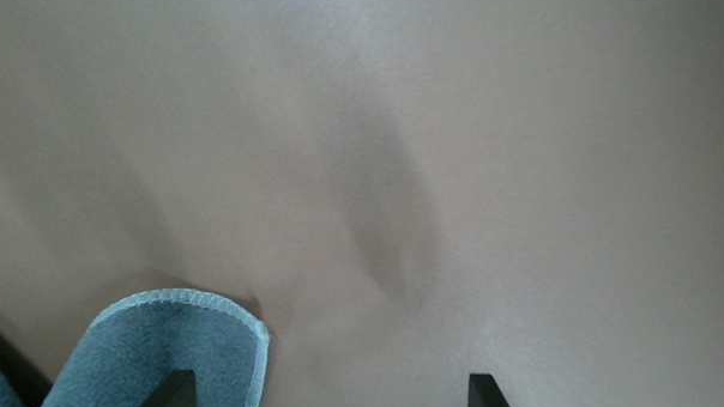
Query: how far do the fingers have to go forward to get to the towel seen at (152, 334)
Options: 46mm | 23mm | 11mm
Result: 23mm
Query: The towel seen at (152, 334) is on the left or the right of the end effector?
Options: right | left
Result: left
